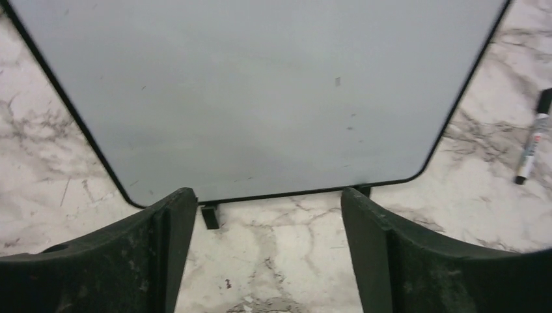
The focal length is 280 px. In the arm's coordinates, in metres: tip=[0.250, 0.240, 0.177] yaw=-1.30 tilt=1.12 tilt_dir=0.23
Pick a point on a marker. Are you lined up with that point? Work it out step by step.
Marker: pixel (528, 167)
Going straight down, the gripper lands at: (262, 212)
Gap right in the image ≈ 0.321 m
Gap up in the image ≈ 0.050 m
Image right, in the arm's axes = (cos(yaw), sin(yaw)) = (cos(-1.30), sin(-1.30)) = (0.267, -0.964)
Image up, in the arm's axes = (-sin(yaw), cos(yaw)) = (0.964, 0.267)
Move = gap right · image right + gap up · image up = 0.321 · (0.267, -0.964) + 0.050 · (0.964, 0.267) = (0.134, -0.296) m
Goal = tip + move = (0.250, 0.240) + (0.134, -0.296) = (0.384, -0.056) m
Length of the move = √(0.134² + (-0.296)²) = 0.325 m
Lined up (within 0.02 m)? 0.325 ≥ 0.02, so no
